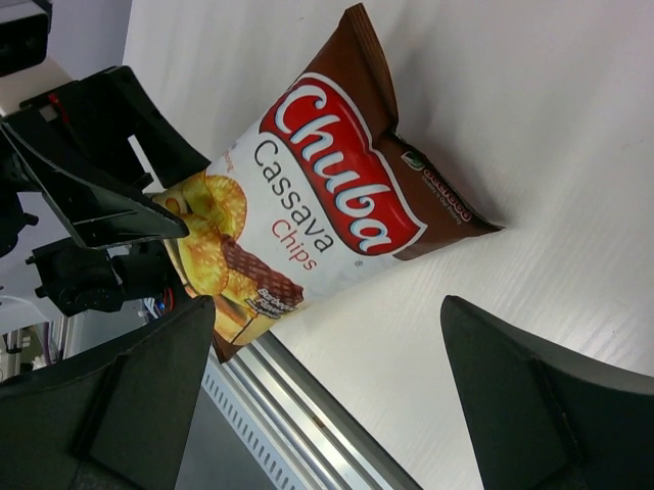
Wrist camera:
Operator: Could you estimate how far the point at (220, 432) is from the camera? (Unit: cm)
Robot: Approximately 50.8 centimetres.
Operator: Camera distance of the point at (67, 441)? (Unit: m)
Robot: Approximately 0.066 metres.
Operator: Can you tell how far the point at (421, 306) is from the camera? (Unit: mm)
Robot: Approximately 312 millimetres.
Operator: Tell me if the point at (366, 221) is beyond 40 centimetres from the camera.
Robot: No.
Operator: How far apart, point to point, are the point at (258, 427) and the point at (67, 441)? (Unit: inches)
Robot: Approximately 16.8 inches.
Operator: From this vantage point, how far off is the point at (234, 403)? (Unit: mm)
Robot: Approximately 483 millimetres.
